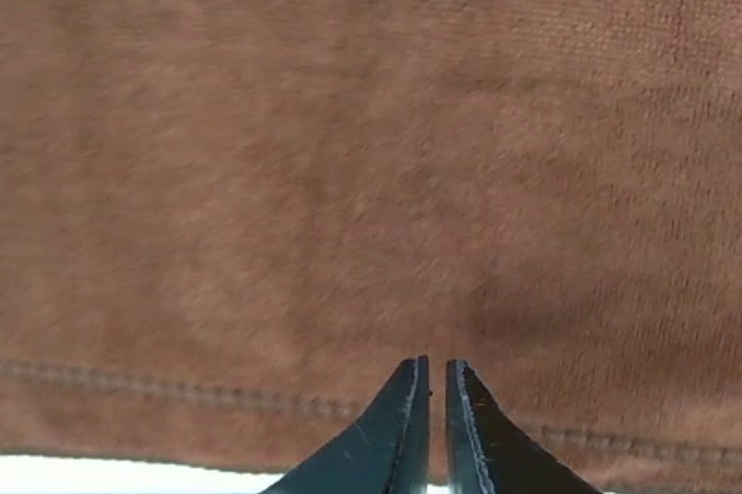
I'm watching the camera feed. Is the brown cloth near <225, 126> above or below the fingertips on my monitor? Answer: The brown cloth near <225, 126> appears above the fingertips in the picture.
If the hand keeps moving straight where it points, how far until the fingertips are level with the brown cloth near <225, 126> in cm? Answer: 4.4 centimeters or so.
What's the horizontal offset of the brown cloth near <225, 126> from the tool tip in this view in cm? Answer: From here, 4.5 centimeters left.
